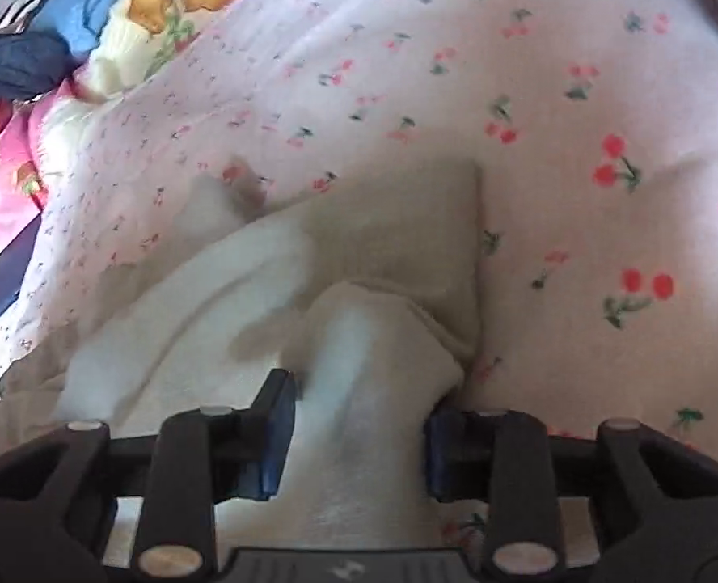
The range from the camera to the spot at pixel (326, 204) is 17.0 centimeters.
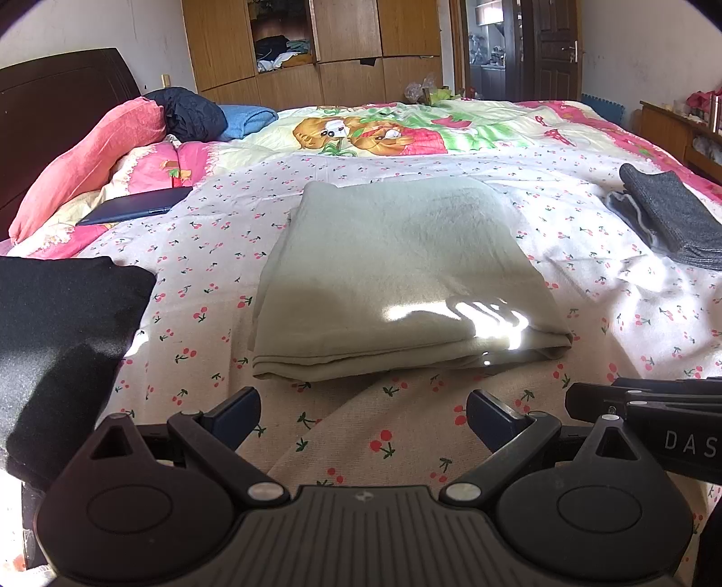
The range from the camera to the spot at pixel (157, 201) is 53.6 centimeters.
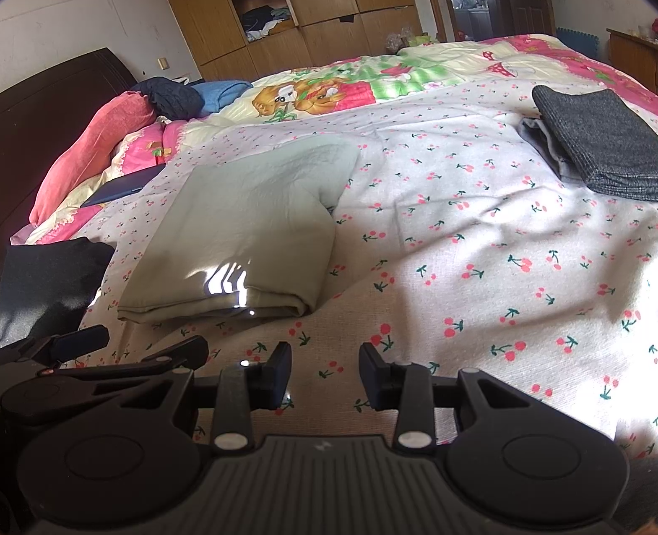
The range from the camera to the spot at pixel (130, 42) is 116.5 centimeters.
